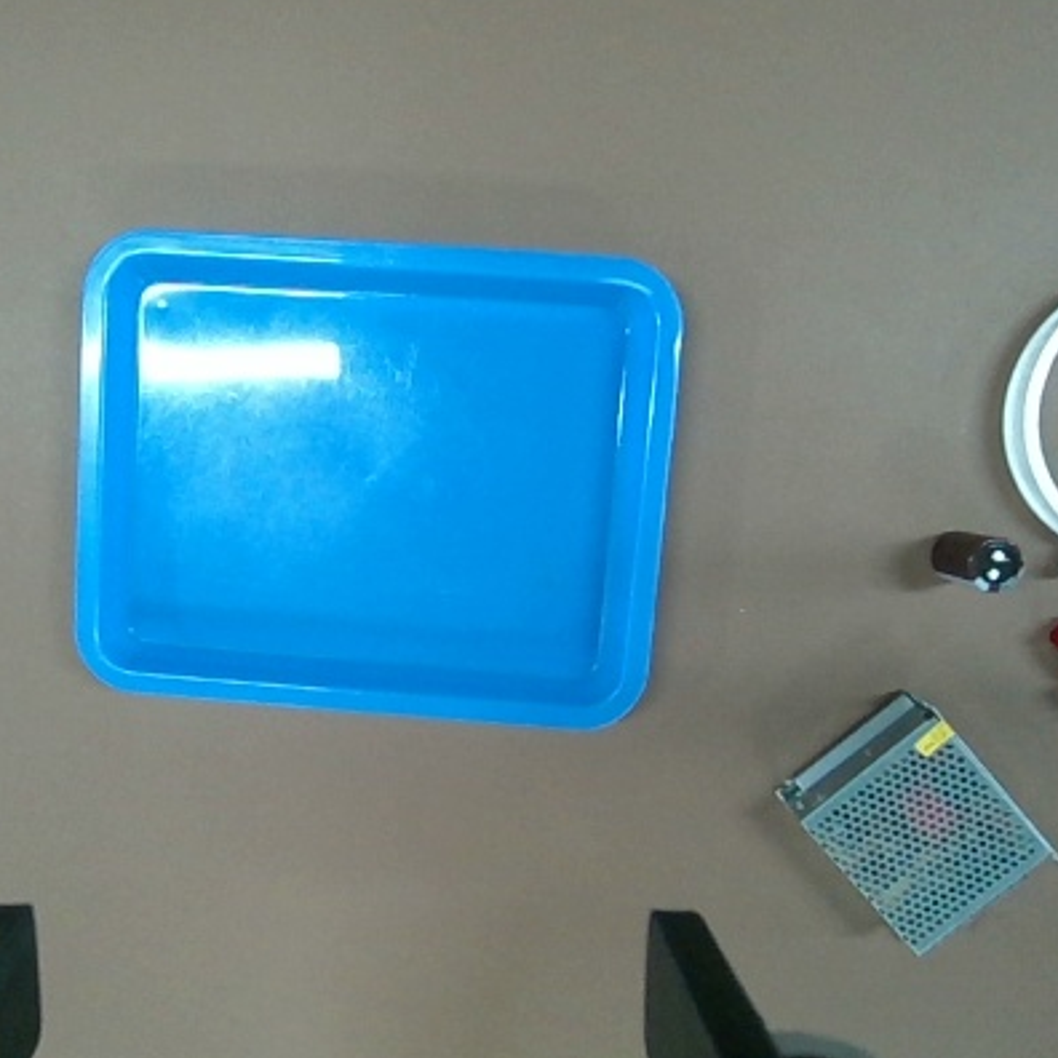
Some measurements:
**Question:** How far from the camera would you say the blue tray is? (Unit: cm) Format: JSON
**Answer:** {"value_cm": 61.4}

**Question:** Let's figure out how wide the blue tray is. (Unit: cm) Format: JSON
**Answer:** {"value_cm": 33.7}

